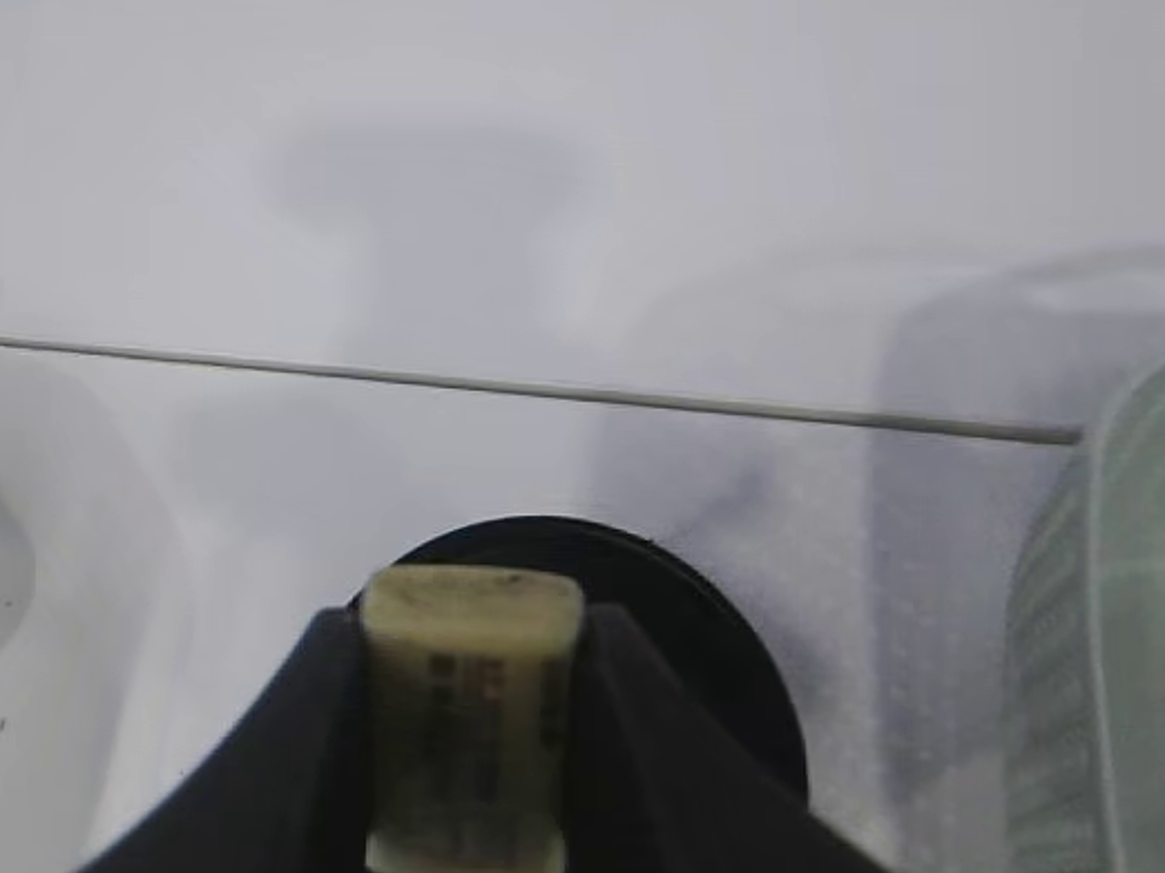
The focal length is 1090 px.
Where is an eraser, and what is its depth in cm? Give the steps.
Location: (469, 720)
Opposite edges: (376, 726), (565, 726)
Size in pixels = 565 - 376 = 189 px
Actual size ≈ 1.9 cm
Depth = focal length * actual size / size in pixels = 1090 * 1.9 / 189 = 11.0 cm
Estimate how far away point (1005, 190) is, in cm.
30.8
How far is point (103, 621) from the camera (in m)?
0.304
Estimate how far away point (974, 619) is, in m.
0.266
